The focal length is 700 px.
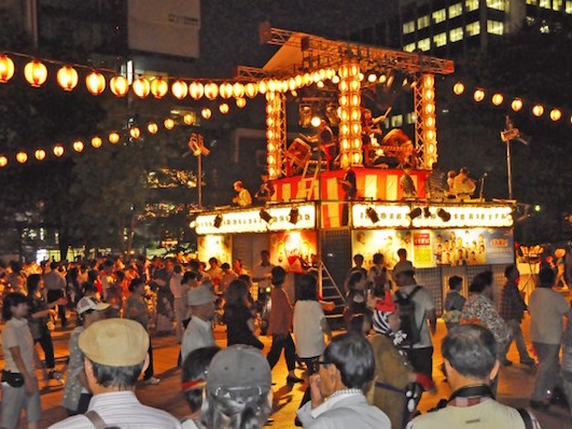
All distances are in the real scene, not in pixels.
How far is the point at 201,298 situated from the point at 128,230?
2674 centimetres

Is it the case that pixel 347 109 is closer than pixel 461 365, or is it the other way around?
pixel 461 365

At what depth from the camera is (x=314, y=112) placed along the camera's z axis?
23.6 metres

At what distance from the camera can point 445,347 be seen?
10.3ft

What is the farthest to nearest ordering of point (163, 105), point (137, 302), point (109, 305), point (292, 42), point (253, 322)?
point (163, 105) > point (292, 42) > point (137, 302) > point (253, 322) > point (109, 305)

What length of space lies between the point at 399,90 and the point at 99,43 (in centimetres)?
2859

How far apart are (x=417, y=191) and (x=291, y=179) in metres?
4.36

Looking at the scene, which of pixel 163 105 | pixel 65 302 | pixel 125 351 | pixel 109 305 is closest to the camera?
pixel 125 351

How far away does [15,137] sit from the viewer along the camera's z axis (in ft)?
105

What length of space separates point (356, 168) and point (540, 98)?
1277cm

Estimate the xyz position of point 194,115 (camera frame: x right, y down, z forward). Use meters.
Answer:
(-5.68, -6.12, 43.78)

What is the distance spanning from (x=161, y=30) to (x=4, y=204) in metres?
18.5

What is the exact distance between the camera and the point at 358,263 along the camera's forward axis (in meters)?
14.3

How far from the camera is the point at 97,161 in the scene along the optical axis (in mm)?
30220

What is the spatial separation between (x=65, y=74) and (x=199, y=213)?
10.4 meters

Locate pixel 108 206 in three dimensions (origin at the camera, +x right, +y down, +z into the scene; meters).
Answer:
(-7.68, -0.35, 30.56)

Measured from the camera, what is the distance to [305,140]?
80.4 ft

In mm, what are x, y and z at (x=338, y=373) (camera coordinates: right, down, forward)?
(261, 785, 3470)

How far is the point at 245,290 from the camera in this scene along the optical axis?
340 inches

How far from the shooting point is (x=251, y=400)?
2.75m

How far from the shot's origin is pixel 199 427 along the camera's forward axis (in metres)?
3.01

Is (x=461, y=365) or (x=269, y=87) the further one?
(x=269, y=87)
